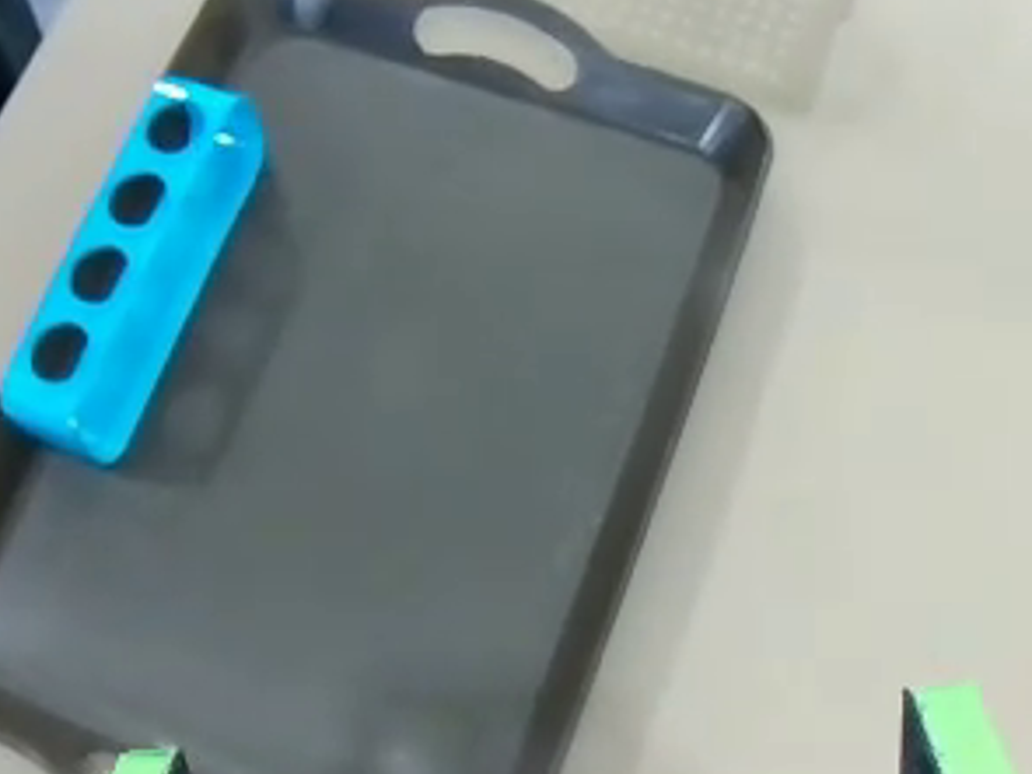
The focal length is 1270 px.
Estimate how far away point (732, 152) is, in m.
0.580
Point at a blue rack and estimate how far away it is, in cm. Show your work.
Pixel: (92, 358)
Opposite edges: (50, 444), (225, 93)
Apparent size = sqrt((225 - 50)**2 + (444 - 93)**2) = 392 px
Real size ~ 17.2 cm
Distance from the camera = focal length * real size / apparent size = 1270 * 17.2 / 392 = 55.7 cm
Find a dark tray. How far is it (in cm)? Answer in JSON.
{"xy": [341, 579], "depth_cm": 53.8}
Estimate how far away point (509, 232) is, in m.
0.583
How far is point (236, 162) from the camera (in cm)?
57.6
